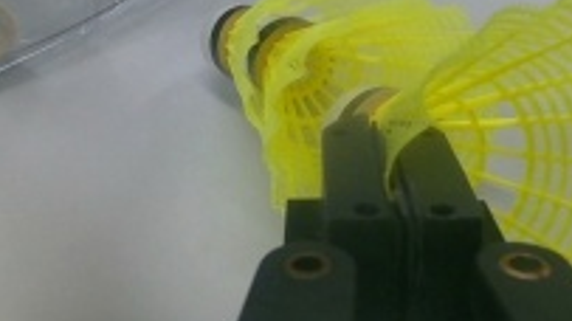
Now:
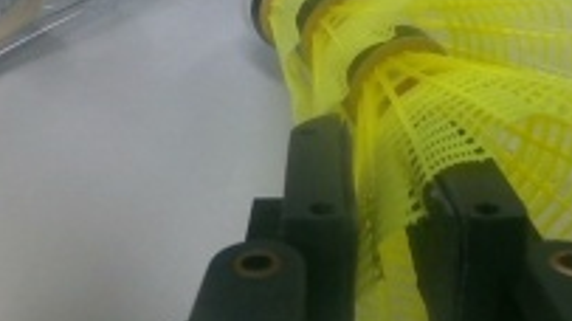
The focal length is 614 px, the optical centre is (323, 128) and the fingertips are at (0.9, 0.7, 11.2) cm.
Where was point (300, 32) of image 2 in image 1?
[251, 63]
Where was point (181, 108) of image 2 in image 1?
[142, 131]
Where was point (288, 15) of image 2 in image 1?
[242, 48]
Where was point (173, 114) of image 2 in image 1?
[134, 136]
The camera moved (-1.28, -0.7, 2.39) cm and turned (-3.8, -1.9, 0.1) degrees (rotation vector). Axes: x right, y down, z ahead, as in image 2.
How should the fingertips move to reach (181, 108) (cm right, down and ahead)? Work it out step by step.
Match in image 1: (142, 131)
Lens distortion: small, but the parallax is too slight for a reliable depth
Depth: about 19.3 cm
Right of the camera = (x - centre x) * depth / focal length = (181 - 323) * 19.3 / 614 = -4.5 cm
Down from the camera = (y - centre y) * depth / focal length = (108 - 128) * 19.3 / 614 = -0.6 cm
Offset = (right, down, depth) - fingertips = (-4.5, -0.6, 19.3) - (0.9, 0.7, 11.2) = (-5.4, -1.3, 8.1) cm
Would the fingertips close on that exact spot? no
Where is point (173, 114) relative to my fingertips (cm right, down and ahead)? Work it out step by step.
Match in image 1: (134, 136)
Lens distortion: small
Corrected for the turn = (134, 136) rotated by (3.8, 1.9, -0.1) degrees = (156, 96)
Disparity in y = 96 - 114 = -18 px
Pixels from centre = 96 - 128 = -32 px
Depth = (focal length * move down - pixels from centre * move ahead) / disparity = (614 * (-0.7) - (-32) * 2.39) / (-18) = (-429.8 - (-76.48)) / (-18) = -353.32 / (-18) = 19.6 cm
Right of the camera = (x - centre x) * depth / focal length = (173 - 323) * 19.6 / 614 = -4.8 cm
Down from the camera = (y - centre y) * depth / focal length = (114 - 128) * 19.6 / 614 = -0.4 cm
Offset = (right, down, depth) - fingertips = (-4.8, -0.4, 19.6) - (0.9, 0.7, 11.2) = (-5.7, -1.1, 8.4) cm
Would the fingertips close on that exact spot? no
